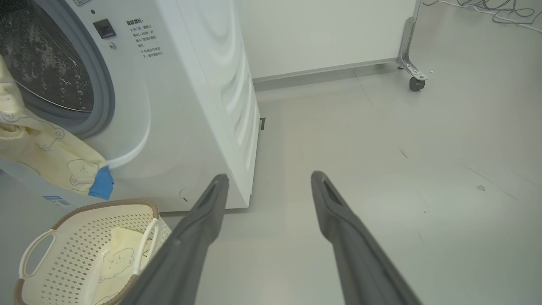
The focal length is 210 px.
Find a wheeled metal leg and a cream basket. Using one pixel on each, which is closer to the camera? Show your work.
Wheeled metal leg: at (418, 79), depth ≈ 78.5 cm
Cream basket: at (51, 286), depth ≈ 42.3 cm
Comparison: 42.3 < 78.5
Closer: cream basket
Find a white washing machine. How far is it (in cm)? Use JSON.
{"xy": [128, 67], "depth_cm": 30.1}
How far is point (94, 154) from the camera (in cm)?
41.4
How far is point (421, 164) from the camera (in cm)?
57.5
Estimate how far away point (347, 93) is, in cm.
88.0
